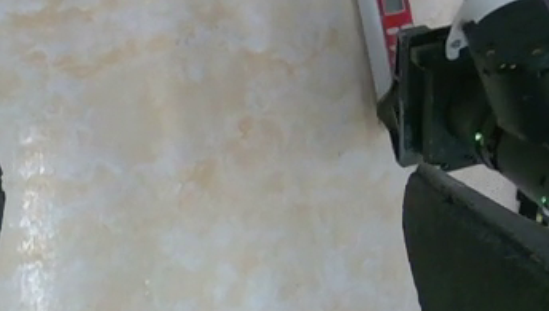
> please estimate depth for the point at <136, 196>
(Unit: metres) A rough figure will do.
0.42
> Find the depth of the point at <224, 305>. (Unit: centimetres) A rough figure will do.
47
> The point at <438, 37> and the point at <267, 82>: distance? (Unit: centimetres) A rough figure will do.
12
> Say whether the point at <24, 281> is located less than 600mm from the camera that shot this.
yep
